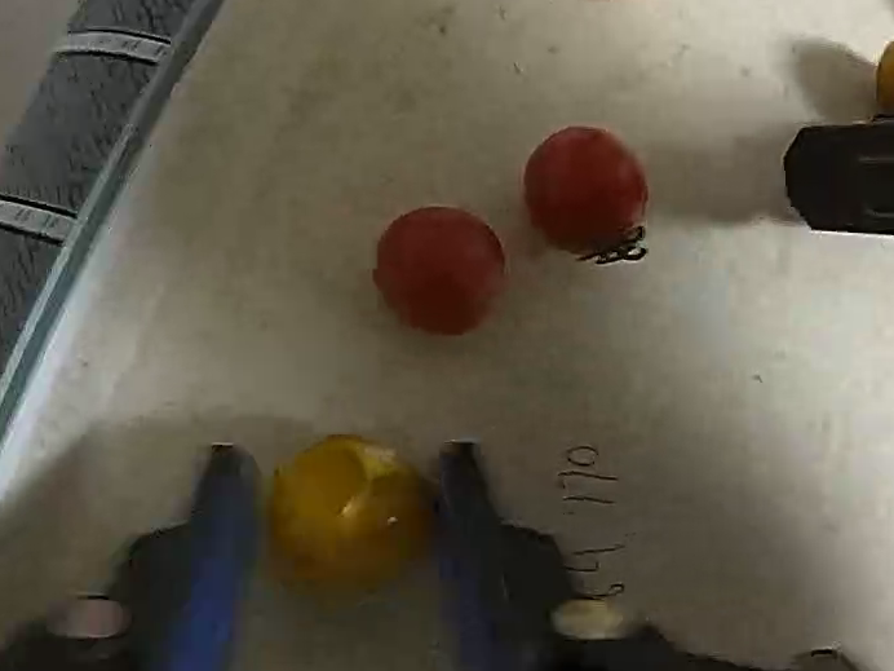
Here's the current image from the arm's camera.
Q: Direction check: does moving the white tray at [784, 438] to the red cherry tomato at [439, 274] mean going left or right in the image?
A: Left.
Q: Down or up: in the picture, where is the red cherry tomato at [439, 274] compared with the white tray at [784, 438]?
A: Up.
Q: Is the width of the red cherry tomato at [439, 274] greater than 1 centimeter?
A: Yes.
